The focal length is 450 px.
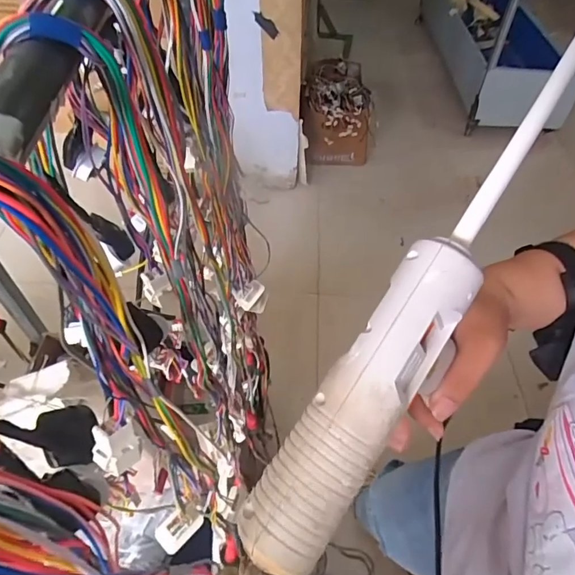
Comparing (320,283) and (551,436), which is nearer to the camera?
(551,436)

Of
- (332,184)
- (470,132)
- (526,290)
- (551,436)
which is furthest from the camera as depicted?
(470,132)

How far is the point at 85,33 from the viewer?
197mm

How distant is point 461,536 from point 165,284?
0.351 metres

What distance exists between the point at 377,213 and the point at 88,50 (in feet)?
6.327

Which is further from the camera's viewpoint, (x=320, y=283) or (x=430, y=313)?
(x=320, y=283)

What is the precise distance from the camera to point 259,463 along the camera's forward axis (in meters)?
0.942

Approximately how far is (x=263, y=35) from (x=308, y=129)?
428 mm

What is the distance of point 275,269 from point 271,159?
0.460m

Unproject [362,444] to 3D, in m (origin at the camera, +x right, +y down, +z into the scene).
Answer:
(0.034, 0.069, 0.206)

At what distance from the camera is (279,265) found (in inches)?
76.43

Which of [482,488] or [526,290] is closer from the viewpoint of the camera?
[526,290]

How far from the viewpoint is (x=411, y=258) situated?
0.230 metres

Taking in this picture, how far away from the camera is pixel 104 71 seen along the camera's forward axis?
21.2cm

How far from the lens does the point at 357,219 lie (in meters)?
2.047

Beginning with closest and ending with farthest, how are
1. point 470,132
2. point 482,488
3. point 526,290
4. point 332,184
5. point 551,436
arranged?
point 551,436
point 526,290
point 482,488
point 332,184
point 470,132

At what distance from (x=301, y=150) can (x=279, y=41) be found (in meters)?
0.415

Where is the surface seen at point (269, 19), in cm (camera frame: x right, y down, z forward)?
(-5.6, -82.9, 133.8)

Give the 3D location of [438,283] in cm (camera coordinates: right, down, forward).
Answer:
(7.3, -0.2, 21.5)

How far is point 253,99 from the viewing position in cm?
153.3

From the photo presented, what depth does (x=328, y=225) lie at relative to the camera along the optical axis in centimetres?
202.6

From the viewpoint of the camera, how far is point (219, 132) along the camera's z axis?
0.530 metres

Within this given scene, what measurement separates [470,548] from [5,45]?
19.34 inches
